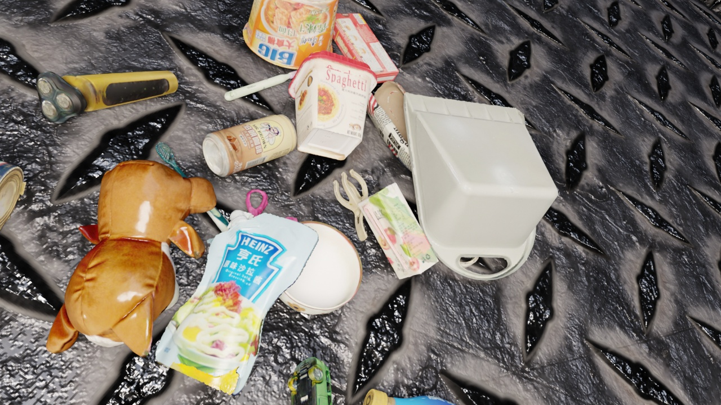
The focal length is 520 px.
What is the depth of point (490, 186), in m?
0.722
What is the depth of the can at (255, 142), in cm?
69.1
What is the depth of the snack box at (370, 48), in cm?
93.5
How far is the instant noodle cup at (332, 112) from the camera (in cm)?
76.2
